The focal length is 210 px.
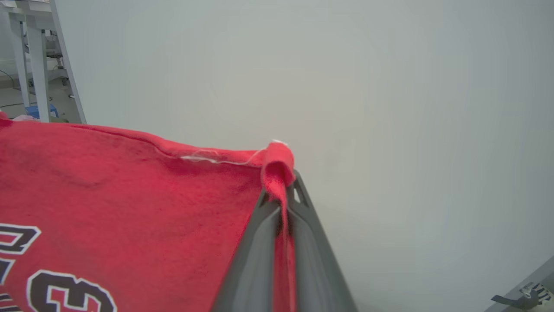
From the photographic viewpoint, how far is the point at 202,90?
0.457 meters

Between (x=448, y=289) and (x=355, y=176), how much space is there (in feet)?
1.133

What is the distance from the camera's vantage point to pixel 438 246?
0.419 metres

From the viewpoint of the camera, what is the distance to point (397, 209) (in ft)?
1.367

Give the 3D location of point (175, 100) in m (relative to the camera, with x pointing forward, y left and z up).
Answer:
(0.495, 0.235, 0.127)

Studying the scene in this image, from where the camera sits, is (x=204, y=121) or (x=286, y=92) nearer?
(x=286, y=92)

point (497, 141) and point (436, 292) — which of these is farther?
point (436, 292)

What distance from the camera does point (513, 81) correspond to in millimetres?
271

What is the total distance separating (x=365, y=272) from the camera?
0.514 metres

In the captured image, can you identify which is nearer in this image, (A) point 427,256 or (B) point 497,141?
(B) point 497,141

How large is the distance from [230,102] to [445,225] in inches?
19.07

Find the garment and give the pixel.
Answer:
(129,195)

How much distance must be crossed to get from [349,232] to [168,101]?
51.8 centimetres

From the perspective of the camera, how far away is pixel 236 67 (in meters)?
0.406

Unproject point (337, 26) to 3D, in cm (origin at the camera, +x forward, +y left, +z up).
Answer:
(31.7, -9.2, 19.3)

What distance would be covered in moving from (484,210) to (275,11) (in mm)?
489

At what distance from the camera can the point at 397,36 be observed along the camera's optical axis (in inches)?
11.67

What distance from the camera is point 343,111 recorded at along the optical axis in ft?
1.218
